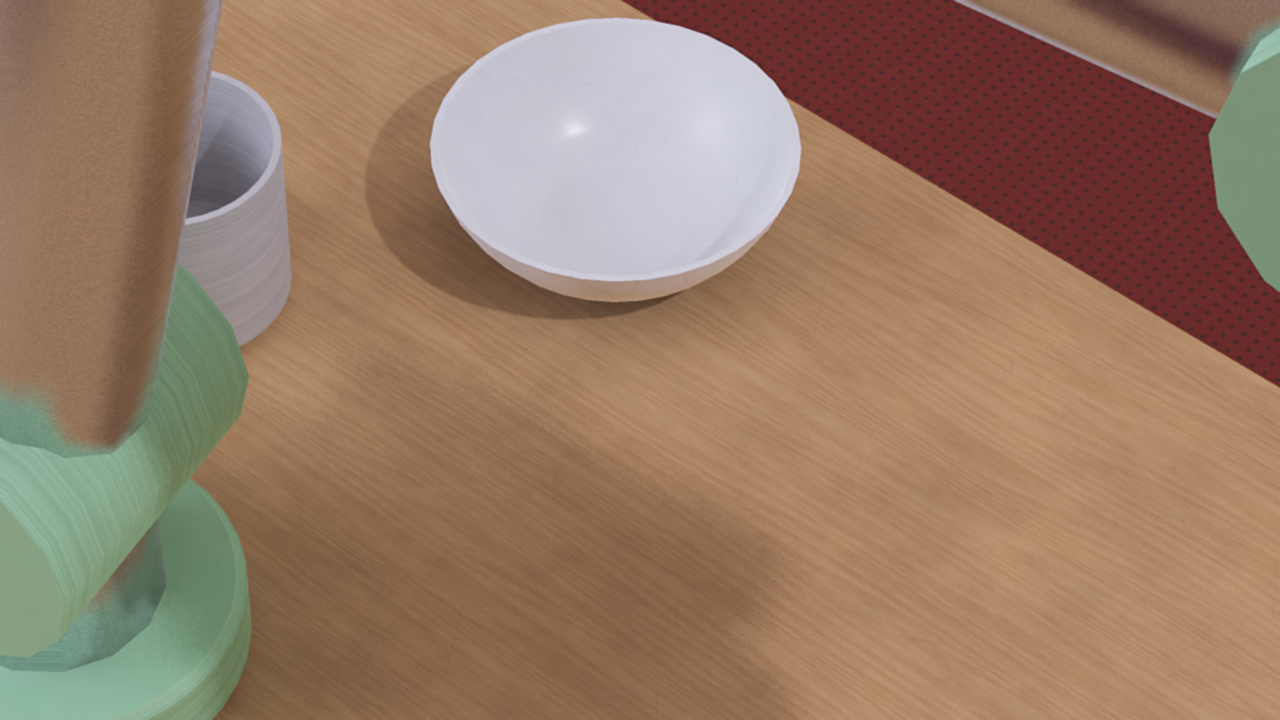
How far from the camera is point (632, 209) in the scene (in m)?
1.65

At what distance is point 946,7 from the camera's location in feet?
9.31

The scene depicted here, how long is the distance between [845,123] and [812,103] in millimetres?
30

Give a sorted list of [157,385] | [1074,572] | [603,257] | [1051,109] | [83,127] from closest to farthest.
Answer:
[83,127] < [157,385] < [1074,572] < [603,257] < [1051,109]

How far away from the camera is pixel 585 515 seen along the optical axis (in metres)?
1.54

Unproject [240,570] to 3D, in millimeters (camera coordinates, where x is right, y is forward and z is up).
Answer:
(-149, 1482, -79)

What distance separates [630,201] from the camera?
5.424 ft

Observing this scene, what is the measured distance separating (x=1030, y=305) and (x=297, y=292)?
0.30 meters

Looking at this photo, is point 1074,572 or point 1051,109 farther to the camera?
point 1051,109

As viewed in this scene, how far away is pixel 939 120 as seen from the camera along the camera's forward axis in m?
2.76

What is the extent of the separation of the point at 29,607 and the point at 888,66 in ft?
4.93

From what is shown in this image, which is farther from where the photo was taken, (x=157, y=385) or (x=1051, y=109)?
(x=1051, y=109)

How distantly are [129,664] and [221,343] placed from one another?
0.426 ft

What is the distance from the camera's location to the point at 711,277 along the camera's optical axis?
163.1cm

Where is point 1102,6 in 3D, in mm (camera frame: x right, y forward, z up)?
(117, 1002, 89)

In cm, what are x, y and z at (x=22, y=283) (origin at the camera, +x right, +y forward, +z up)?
(-19.8, 127.3, 2.5)

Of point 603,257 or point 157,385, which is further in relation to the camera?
point 603,257

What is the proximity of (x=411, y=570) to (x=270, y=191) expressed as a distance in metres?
0.16

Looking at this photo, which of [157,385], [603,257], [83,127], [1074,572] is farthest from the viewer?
[603,257]

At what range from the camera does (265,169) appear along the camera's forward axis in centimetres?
160.6

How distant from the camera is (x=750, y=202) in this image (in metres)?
1.63

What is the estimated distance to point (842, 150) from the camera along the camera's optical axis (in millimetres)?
1681

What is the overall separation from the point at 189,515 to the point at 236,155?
0.19m
